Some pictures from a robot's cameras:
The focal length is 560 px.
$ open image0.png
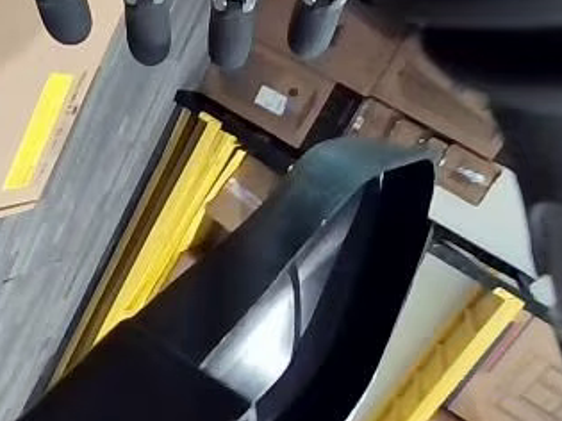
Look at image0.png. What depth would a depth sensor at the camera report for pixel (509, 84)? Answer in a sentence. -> From the lens, pixel (509, 84) is about 6.9 cm away.
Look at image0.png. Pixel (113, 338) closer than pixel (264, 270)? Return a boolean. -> true
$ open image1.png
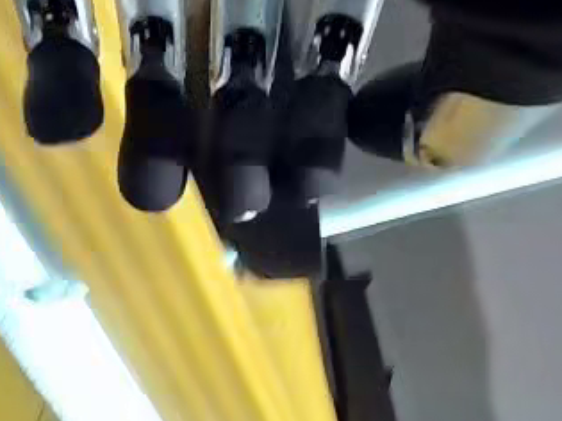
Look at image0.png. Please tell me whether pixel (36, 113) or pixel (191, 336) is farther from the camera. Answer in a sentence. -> Between pixel (36, 113) and pixel (191, 336), the object deeper in the scene is pixel (36, 113).
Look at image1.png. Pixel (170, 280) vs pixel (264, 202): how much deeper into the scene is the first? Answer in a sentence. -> Relative to pixel (264, 202), pixel (170, 280) is further back by 12.0 cm.
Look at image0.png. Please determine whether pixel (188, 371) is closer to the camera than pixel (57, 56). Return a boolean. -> true
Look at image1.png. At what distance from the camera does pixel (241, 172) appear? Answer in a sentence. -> By my estimate, pixel (241, 172) is 10.8 cm from the camera.
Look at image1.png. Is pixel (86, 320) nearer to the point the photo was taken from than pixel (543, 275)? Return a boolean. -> true
